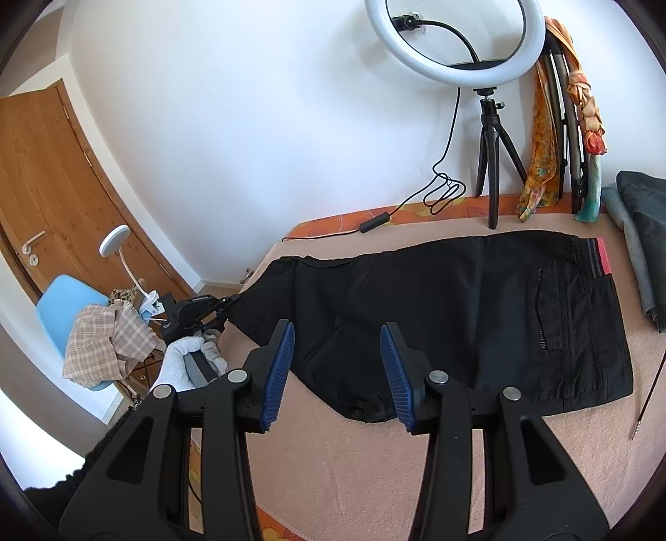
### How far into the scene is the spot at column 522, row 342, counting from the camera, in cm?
Approx. 20.8 cm.

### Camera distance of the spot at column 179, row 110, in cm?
Approx. 59.3 cm.

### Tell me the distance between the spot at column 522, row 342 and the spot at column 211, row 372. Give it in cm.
Approx. 39.7 cm.

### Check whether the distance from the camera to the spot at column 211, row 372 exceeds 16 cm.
Yes.

